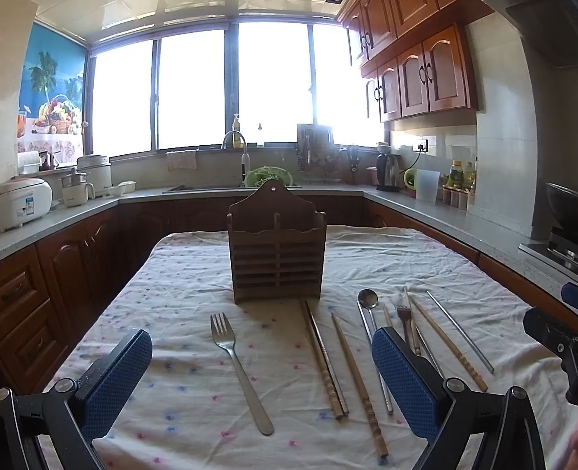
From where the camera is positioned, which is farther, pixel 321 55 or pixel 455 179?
pixel 321 55

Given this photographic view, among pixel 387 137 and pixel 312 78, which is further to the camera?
pixel 387 137

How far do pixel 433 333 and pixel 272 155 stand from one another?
69.06 inches

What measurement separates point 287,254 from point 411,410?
1.099 feet

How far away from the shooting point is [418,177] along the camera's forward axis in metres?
1.156

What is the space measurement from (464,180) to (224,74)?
1.878m

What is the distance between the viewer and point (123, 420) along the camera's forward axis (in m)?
0.167

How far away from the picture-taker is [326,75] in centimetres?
194.6

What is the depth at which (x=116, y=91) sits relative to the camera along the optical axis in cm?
173.7

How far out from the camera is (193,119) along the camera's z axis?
1939mm

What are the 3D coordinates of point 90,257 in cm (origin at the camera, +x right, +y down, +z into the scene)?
(-94.9, 9.5, 102.6)

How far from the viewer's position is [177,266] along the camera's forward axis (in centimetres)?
53.4

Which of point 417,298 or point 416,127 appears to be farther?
point 416,127

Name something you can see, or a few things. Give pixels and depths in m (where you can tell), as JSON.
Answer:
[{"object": "brown wooden utensil holder", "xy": [276, 255], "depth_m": 0.394}, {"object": "stove", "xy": [575, 250]}, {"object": "lone steel fork", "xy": [239, 368], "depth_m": 0.263}, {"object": "long spoon", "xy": [368, 299], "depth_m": 0.404}, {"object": "rice cooker", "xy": [20, 202]}]

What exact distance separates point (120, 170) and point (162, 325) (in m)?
1.962

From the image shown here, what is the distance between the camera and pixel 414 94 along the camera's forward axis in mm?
1237

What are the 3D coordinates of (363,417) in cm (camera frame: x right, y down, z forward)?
(7.5, 16.7, 20.1)

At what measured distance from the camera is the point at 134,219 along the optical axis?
4.430ft
